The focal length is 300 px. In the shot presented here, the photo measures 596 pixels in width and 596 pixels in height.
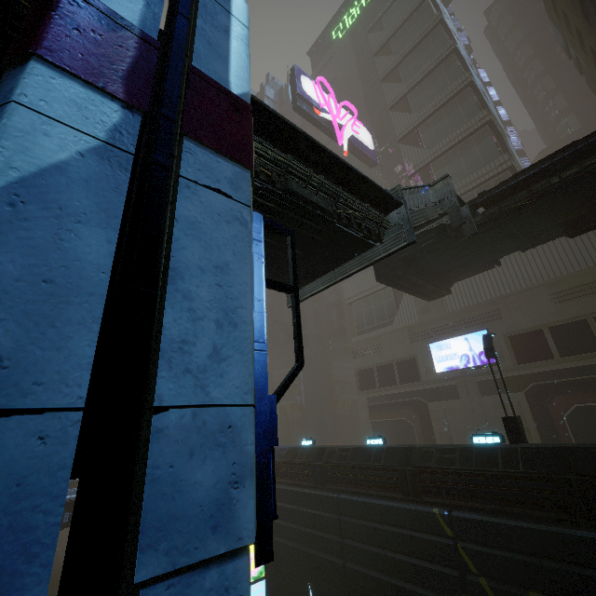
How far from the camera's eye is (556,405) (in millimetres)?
21062

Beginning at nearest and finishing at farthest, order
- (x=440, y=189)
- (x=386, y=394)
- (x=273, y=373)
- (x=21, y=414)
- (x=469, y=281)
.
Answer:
(x=21, y=414)
(x=440, y=189)
(x=469, y=281)
(x=386, y=394)
(x=273, y=373)

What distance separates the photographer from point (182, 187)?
2713 millimetres

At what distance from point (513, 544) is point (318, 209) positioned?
12645 mm

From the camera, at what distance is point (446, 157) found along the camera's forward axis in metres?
32.4

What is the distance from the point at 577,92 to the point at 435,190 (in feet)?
254

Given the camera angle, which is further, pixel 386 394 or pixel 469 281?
pixel 386 394

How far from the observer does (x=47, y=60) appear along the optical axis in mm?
2289

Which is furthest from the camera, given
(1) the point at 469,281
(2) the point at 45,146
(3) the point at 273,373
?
(3) the point at 273,373

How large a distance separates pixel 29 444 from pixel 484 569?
1473 cm

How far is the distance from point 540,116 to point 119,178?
92250 millimetres

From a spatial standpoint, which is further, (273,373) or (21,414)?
(273,373)

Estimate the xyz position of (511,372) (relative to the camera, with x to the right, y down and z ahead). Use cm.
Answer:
(1683, 583, 2347)

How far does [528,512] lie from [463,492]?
2.09m

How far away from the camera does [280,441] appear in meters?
42.8

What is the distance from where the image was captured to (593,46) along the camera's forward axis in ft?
83.2

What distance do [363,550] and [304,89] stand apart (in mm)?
39141

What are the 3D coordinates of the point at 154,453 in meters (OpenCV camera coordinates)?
(-0.90, 0.97, 1.86)

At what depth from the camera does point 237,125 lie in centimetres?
349

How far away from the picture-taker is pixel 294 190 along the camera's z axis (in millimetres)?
6578

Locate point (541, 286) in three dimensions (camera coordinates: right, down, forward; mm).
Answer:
(18808, -899, 23016)

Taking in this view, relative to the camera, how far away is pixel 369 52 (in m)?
45.4

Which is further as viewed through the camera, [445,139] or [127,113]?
[445,139]
